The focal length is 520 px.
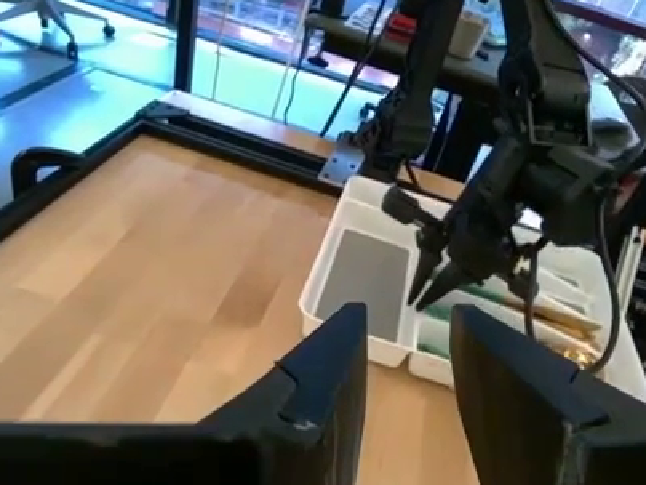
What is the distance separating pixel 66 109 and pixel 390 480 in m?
2.608

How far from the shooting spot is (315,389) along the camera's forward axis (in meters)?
0.069

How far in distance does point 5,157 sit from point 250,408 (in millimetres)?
2472

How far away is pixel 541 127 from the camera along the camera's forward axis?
45.3cm

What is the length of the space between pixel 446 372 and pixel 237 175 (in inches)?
16.85

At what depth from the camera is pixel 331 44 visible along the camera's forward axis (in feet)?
3.415

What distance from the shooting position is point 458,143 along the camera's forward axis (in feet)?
3.535

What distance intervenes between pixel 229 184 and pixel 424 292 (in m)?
0.330

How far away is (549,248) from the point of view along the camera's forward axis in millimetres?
718

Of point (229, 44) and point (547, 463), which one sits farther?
point (229, 44)

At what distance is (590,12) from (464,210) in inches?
131.20

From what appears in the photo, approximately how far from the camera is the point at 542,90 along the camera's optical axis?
44.3cm

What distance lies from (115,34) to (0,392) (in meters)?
3.445

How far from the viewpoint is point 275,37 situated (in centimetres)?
331.3

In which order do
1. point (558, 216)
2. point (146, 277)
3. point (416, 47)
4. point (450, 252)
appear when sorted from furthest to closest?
point (416, 47) → point (146, 277) → point (450, 252) → point (558, 216)

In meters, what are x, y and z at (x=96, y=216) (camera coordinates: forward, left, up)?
(0.634, 0.270, 0.031)

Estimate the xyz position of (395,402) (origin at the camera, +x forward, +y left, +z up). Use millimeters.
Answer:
(513, -73, -159)

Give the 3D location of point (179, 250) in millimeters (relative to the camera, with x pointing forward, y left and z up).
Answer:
(618, 167, -9)

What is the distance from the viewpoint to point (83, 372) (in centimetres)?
46.8

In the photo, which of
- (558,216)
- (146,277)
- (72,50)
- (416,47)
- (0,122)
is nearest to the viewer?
(558,216)

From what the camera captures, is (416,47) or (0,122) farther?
(0,122)

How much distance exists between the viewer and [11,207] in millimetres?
590

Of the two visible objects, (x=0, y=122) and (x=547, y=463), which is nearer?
(x=547, y=463)
